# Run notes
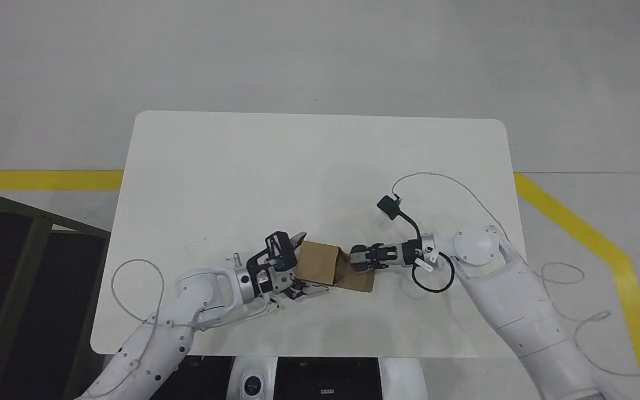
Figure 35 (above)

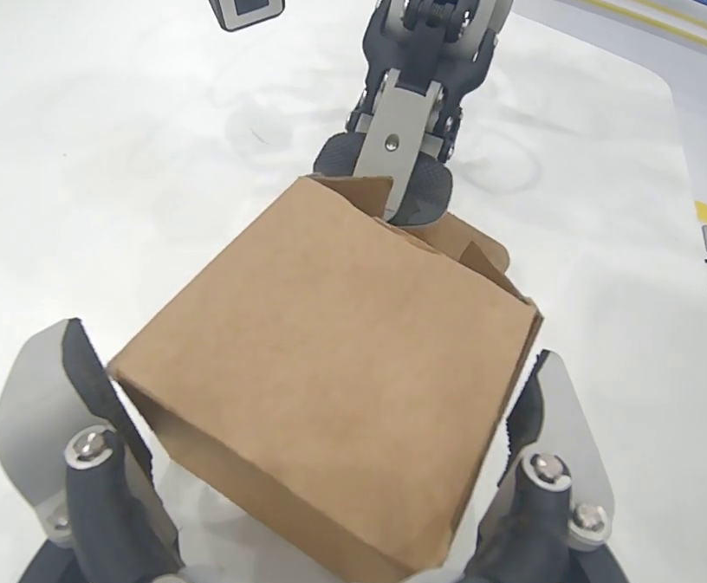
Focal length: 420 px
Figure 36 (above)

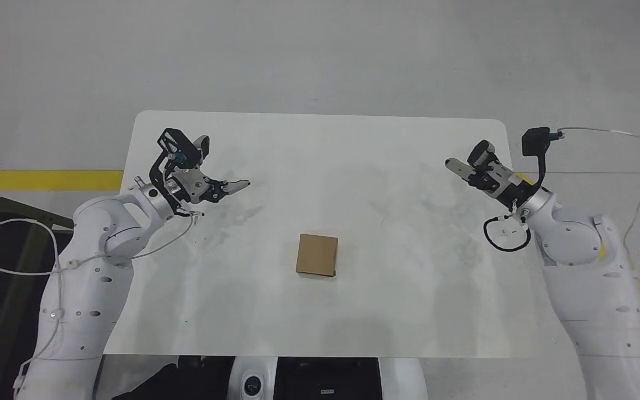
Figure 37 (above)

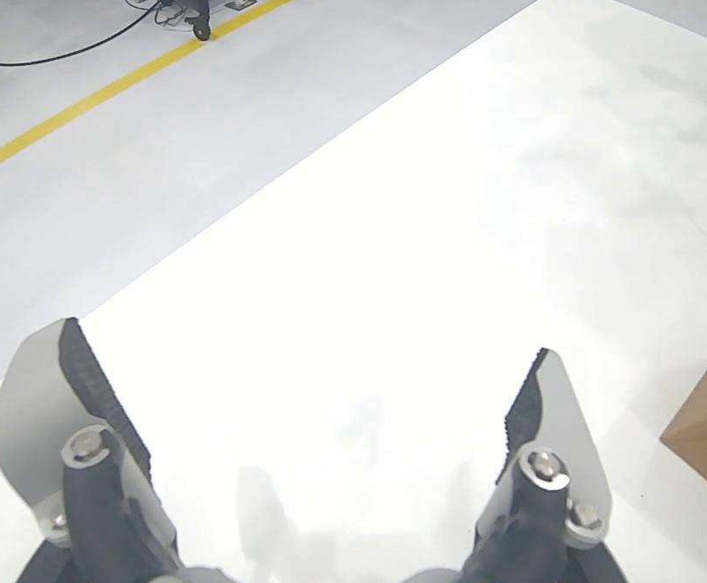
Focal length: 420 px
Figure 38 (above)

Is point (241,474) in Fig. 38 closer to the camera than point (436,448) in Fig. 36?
no
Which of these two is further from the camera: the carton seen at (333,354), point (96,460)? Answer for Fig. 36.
the carton seen at (333,354)
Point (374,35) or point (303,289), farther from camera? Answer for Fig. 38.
point (374,35)
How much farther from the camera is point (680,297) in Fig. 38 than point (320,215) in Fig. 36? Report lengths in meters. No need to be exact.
0.19 m
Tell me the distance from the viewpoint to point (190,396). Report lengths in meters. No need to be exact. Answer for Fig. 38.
0.26 m
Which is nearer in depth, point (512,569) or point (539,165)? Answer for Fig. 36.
point (512,569)
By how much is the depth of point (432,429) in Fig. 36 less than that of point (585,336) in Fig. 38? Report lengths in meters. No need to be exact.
0.20 m
